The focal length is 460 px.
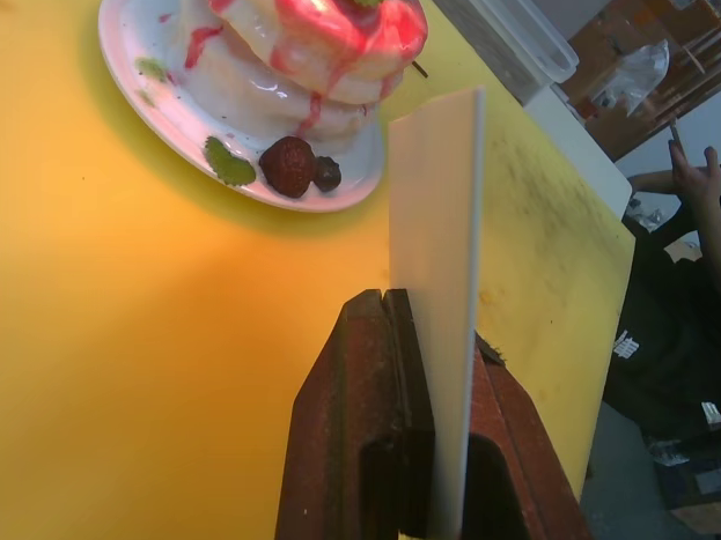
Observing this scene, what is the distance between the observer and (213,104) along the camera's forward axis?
14.2cm

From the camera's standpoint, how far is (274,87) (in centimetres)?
13.7

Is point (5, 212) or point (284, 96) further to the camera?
point (284, 96)

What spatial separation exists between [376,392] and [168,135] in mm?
106

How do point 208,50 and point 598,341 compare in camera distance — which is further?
point 598,341

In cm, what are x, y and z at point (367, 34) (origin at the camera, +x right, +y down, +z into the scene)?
(0.2, -6.6, 12.8)

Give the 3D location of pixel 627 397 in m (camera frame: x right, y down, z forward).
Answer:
(0.513, 0.245, 0.876)

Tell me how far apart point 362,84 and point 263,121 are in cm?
3.3

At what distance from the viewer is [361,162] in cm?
18.3

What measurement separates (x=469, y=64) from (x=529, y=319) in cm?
22.8

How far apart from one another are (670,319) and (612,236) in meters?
0.65

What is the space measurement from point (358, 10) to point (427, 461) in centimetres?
11.6

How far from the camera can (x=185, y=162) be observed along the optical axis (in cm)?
14.9

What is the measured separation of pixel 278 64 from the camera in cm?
13.0

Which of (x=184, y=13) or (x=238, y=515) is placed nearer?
(x=238, y=515)

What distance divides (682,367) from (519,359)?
84.3 cm

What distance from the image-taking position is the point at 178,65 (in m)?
0.15

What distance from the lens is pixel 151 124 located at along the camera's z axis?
131 millimetres

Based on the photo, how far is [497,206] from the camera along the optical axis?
10.35 inches

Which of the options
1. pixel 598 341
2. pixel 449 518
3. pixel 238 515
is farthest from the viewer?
pixel 598 341

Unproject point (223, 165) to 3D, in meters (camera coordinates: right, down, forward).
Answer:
(-0.041, -0.031, 0.137)

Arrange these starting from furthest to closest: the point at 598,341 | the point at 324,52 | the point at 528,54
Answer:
the point at 528,54 → the point at 598,341 → the point at 324,52

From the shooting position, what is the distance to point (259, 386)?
117mm
